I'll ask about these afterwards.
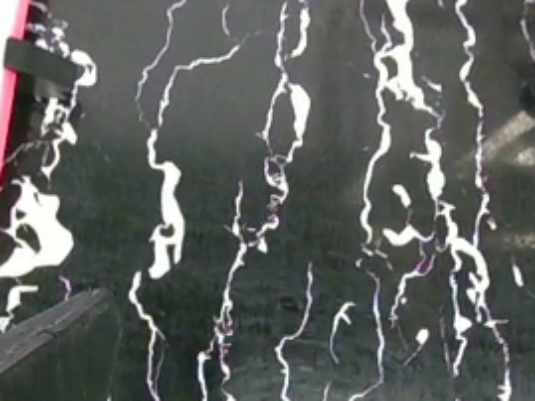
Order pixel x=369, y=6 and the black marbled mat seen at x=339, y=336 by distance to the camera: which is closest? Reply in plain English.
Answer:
The black marbled mat seen at x=339, y=336 is the nearer one.
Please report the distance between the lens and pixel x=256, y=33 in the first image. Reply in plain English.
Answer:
That's 15.0 inches.
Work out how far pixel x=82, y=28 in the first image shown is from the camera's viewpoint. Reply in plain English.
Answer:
Maybe 14.4 inches.
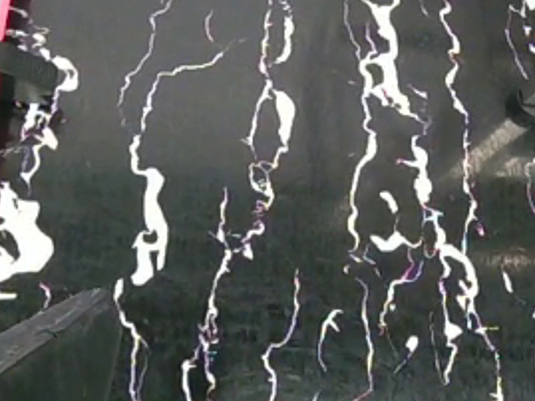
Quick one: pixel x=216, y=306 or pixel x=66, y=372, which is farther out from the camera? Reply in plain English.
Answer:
Pixel x=216, y=306 is deeper.
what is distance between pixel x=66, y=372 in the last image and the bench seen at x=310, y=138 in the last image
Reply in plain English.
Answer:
roughly 10.0 inches
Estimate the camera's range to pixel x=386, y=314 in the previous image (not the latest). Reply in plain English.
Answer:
Estimated at 13.8 inches.
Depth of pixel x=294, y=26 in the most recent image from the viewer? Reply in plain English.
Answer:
Maybe 15.3 inches.
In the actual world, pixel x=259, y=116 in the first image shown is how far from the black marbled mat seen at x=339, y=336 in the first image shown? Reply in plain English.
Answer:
roughly 4.3 inches
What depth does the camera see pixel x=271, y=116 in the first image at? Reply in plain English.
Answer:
Depth: 14.5 inches.
